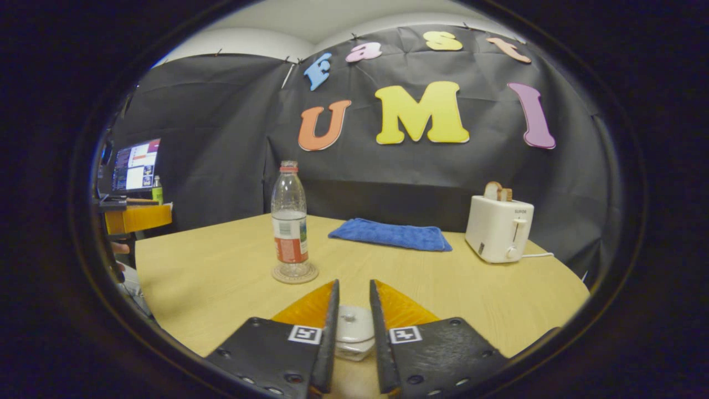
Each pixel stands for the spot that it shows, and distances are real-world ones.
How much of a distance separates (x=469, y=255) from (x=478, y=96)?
625 mm

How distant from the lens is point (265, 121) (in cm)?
96.1

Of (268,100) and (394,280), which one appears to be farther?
(268,100)

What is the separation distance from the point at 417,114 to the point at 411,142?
0.133 meters

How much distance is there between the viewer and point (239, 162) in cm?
87.1

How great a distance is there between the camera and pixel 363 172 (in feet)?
2.342

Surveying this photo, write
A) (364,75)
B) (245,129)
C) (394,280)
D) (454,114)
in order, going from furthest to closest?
(245,129) > (364,75) > (454,114) > (394,280)

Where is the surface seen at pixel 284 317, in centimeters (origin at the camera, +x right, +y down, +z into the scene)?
(-3.9, 6.8, 7.0)

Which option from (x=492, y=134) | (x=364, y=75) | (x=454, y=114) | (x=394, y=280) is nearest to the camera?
(x=394, y=280)

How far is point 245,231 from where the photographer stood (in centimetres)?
53.4

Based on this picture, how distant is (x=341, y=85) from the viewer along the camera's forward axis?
75.1cm

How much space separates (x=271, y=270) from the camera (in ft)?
0.999

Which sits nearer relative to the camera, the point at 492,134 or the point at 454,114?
the point at 492,134

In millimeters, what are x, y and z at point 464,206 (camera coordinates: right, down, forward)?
(375, 7, 532)

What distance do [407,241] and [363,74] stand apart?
2.990 ft

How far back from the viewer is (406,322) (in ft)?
0.223

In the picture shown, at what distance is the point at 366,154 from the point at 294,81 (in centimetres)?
95.8

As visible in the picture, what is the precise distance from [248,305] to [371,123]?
31.06 inches

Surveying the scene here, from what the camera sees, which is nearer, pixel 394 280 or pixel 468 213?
pixel 394 280

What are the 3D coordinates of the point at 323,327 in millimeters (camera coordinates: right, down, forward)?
(-16, 68, 64)

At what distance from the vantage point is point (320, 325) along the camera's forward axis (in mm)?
67

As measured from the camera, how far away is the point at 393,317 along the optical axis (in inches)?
2.93

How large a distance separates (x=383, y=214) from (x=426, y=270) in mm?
383
